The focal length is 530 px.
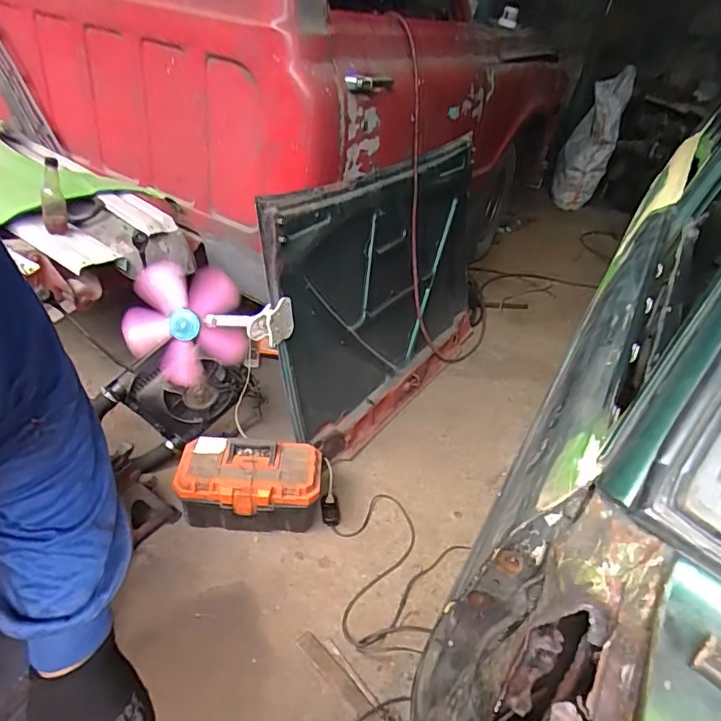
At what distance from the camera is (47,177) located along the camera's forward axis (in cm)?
136.8

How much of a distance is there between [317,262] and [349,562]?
0.83 meters

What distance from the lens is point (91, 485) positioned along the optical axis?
43.3 cm

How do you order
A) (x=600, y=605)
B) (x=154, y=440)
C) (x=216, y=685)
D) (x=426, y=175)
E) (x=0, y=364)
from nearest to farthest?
(x=0, y=364) < (x=600, y=605) < (x=216, y=685) < (x=154, y=440) < (x=426, y=175)

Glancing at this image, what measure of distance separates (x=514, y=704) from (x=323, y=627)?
0.99m

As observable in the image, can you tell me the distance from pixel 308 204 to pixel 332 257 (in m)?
0.19

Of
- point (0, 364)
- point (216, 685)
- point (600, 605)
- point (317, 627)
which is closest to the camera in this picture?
point (0, 364)

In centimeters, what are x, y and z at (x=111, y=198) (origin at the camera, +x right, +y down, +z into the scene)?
(-70.8, -46.2, 150.3)

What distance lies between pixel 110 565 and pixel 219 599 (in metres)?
1.00

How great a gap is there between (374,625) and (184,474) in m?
0.63

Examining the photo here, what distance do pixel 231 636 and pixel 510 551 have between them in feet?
3.46

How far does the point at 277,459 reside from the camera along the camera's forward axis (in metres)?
1.50

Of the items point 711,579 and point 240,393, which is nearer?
point 711,579

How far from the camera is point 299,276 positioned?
4.496 ft

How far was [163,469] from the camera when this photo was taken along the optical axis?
5.447 ft

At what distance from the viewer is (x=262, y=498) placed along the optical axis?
1.41 m

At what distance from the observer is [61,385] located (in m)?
0.39

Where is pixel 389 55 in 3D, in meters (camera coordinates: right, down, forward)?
(0.069, -0.716, 1.240)

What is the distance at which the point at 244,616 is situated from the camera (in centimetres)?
132.1

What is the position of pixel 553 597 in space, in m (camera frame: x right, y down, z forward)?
(0.146, 0.179, 0.400)

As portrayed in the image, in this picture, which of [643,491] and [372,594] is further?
[372,594]

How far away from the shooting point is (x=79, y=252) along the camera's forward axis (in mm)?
1380

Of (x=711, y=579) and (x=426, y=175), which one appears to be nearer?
(x=711, y=579)
